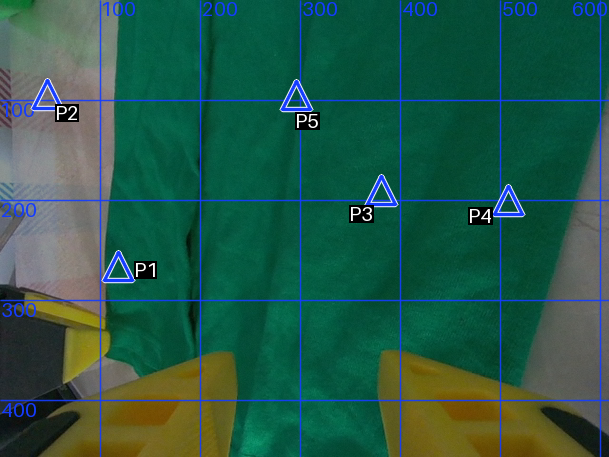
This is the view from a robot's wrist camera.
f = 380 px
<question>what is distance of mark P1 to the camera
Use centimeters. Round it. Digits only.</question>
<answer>26</answer>
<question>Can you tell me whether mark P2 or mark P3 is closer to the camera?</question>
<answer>mark P3</answer>
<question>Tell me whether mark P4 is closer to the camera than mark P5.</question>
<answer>yes</answer>
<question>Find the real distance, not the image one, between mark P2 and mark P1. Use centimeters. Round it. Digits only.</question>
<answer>27</answer>
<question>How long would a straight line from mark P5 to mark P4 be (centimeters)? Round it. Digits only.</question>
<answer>9</answer>
